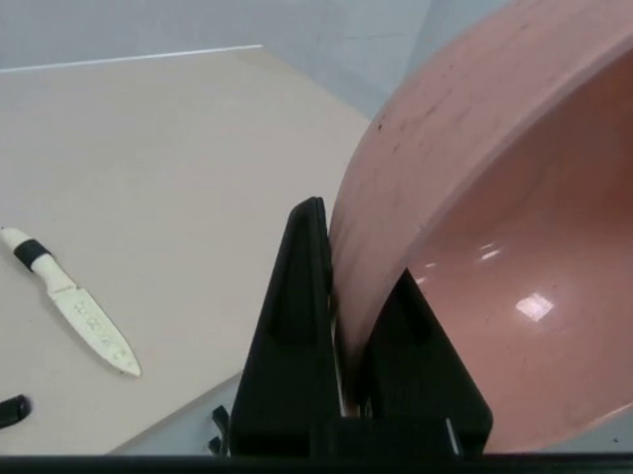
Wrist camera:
[request] Find a knife and give the pixel.
[reply] [67, 310]
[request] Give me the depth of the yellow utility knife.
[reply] not visible
